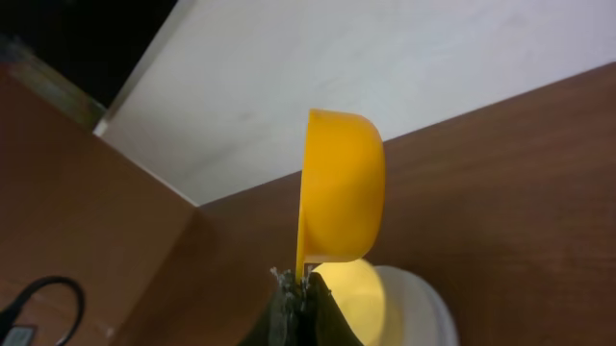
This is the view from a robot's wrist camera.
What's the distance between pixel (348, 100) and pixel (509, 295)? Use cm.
35.3 cm
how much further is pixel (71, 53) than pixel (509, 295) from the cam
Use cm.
51.6 cm
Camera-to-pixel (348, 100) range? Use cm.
51.8 cm
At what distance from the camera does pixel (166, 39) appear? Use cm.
56.5 cm
